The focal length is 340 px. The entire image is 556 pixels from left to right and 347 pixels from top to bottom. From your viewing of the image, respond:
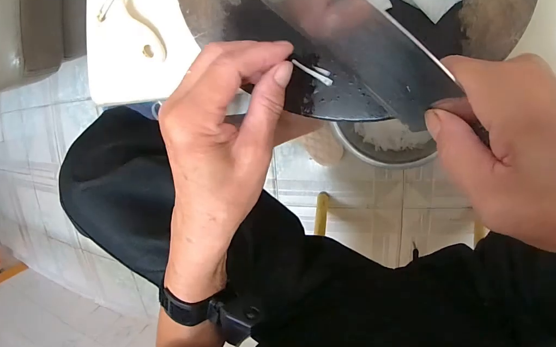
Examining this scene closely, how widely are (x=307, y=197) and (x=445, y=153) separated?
67.6 centimetres

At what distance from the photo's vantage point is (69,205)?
299 millimetres

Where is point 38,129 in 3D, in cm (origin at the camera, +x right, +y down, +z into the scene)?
(-101.5, -15.4, 114.6)

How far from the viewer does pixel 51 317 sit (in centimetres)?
119.0

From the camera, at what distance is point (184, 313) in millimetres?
260

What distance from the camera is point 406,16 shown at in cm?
19.9

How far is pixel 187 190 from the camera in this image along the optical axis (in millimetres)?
193

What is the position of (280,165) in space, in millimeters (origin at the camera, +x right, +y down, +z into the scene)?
(7, -20, 803)

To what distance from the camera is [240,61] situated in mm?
176

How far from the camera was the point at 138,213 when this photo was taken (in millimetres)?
290

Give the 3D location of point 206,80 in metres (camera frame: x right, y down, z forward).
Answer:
(-0.038, -0.049, 0.171)

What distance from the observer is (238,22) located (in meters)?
0.24

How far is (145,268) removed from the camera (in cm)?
32.1
